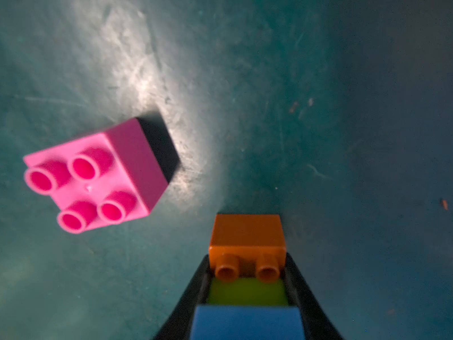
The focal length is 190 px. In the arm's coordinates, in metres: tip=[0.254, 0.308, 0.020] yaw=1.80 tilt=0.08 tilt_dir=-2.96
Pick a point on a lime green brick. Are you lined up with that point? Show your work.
Lime green brick: pixel (247, 291)
Where the gripper would land: (250, 256)
Error right in the image ≈ -0.003 m
Error up in the image ≈ 0.015 m (as if seen from straight overhead; perspective puts the point's pixel below the landing spot)
Image right, in the arm's axes = (cos(yaw), sin(yaw)) = (cos(1.80), sin(1.80)) = (-0.227, 0.974)
Image up, in the arm's axes = (-sin(yaw), cos(yaw)) = (-0.974, -0.227)
Move = error right * image right + error up * image up = -0.003 * (-0.227, 0.974) + 0.015 * (-0.974, -0.227) = (-0.014, -0.006) m
Target = tip + move = (0.254, 0.308) + (-0.014, -0.006) = (0.240, 0.302) m
Distance to move = sqrt((-0.014)^2 + (-0.006)^2) = 0.015 m
Lined up (within 0.02 m)? 0.015 < 0.02, so yes
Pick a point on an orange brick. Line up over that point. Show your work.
Orange brick: pixel (246, 235)
Where the gripper would land: (250, 256)
Error right in the image ≈ -0.003 m
Error up in the image ≈ 0.028 m
Image right, in the arm's axes = (cos(yaw), sin(yaw)) = (cos(1.80), sin(1.80)) = (-0.227, 0.974)
Image up, in the arm's axes = (-sin(yaw), cos(yaw)) = (-0.974, -0.227)
Move = error right * image right + error up * image up = -0.003 * (-0.227, 0.974) + 0.028 * (-0.974, -0.227) = (-0.027, -0.009) m
Target = tip + move = (0.254, 0.308) + (-0.027, -0.009) = (0.227, 0.299) m
Distance to move = sqrt((-0.027)^2 + (-0.009)^2) = 0.028 m
Lined up already (within 0.02 m)? 0.028 >= 0.02, so no
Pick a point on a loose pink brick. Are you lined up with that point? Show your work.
Loose pink brick: pixel (98, 176)
Where the gripper would land: (250, 256)
Error right in the image ≈ -0.050 m
Error up in the image ≈ 0.057 m
Image right, in the arm's axes = (cos(yaw), sin(yaw)) = (cos(1.80), sin(1.80)) = (-0.227, 0.974)
Image up, in the arm's axes = (-sin(yaw), cos(yaw)) = (-0.974, -0.227)
Move = error right * image right + error up * image up = -0.050 * (-0.227, 0.974) + 0.057 * (-0.974, -0.227) = (-0.044, -0.062) m
Target = tip + move = (0.254, 0.308) + (-0.044, -0.062) = (0.210, 0.246) m
Distance to move = sqrt((-0.044)^2 + (-0.062)^2) = 0.076 m
Lined up (within 0.02 m)? 0.076 >= 0.02, so no
